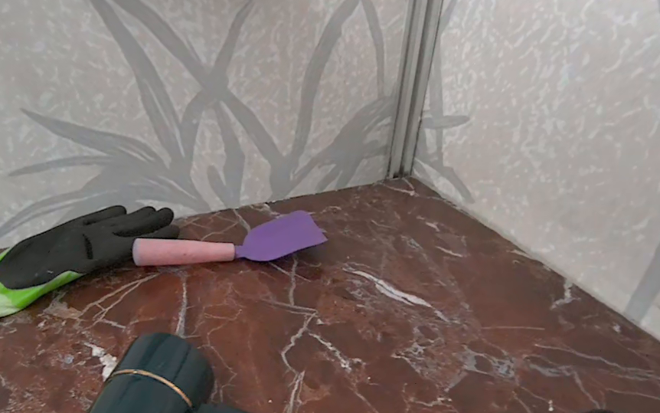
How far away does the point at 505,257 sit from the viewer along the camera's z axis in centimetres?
59.9

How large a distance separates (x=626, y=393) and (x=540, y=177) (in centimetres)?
27.1

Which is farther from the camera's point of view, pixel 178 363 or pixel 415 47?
pixel 415 47

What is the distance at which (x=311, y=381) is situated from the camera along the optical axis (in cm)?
40.1

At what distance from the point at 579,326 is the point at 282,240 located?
11.86 inches

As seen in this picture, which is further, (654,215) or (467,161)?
(467,161)

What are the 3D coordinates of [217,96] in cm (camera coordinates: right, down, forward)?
(-14.7, -12.4, 67.7)

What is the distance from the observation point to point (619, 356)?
1.527 ft

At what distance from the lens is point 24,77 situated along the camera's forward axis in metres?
0.562

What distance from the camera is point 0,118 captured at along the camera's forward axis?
563 millimetres

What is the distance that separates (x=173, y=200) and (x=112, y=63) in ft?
0.573

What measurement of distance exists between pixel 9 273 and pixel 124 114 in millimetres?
235

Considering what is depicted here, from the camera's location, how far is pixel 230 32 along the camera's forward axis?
2.155 feet

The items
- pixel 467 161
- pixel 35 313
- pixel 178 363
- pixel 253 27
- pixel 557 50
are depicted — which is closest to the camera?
pixel 178 363

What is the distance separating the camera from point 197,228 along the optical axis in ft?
1.941

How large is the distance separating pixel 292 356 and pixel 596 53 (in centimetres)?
41.5

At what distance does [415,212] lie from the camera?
679mm

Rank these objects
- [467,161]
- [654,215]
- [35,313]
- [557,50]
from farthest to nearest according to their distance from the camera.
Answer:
[467,161], [557,50], [654,215], [35,313]

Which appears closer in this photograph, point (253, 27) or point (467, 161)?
point (253, 27)

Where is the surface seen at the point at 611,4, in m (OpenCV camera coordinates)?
(0.263, -0.171, 0.556)

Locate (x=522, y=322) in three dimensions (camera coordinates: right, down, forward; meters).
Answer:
(0.179, 0.106, 0.494)

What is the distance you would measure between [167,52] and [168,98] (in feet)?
0.159

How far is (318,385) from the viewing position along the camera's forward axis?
39.8 centimetres
